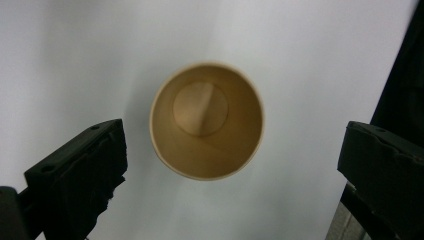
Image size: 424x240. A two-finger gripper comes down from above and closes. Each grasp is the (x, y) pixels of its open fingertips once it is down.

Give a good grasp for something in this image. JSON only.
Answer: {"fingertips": [[151, 148], [243, 68]]}

